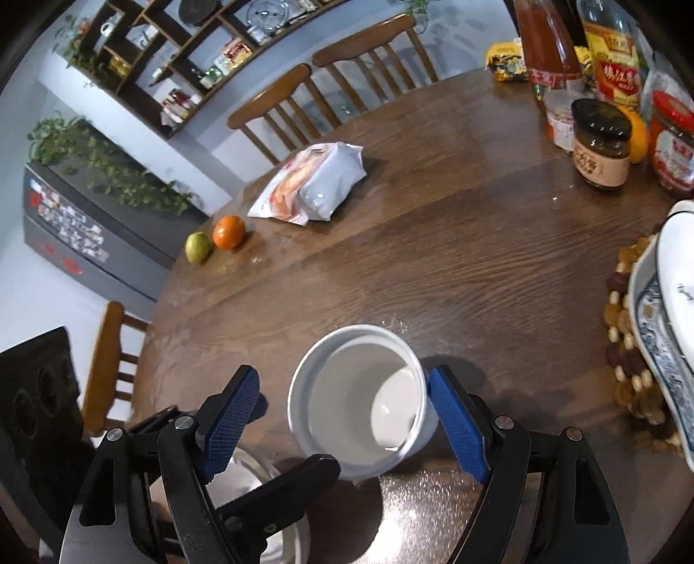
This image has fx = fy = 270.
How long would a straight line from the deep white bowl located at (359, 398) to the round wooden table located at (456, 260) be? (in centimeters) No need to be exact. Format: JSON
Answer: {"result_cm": 13}
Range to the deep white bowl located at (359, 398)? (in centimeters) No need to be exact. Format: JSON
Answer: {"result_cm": 18}
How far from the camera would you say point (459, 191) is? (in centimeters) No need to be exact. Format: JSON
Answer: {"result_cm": 23}
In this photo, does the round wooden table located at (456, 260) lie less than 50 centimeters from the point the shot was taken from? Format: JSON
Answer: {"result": true}
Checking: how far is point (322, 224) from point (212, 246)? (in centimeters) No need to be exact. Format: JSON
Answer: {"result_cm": 32}
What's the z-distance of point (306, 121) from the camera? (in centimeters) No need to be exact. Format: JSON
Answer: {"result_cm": 93}
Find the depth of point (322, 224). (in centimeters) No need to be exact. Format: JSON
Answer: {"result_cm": 32}
